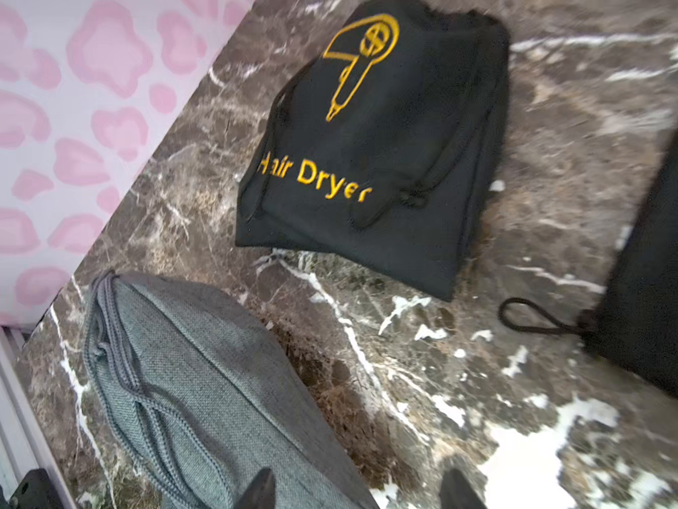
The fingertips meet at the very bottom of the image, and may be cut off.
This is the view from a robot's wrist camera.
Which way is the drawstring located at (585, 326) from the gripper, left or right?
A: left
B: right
B: right

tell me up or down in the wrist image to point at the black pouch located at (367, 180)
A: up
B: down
A: up

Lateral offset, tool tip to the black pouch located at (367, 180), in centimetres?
0.6 cm to the right

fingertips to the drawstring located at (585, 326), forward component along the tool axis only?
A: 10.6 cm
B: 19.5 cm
A: 10.6 cm

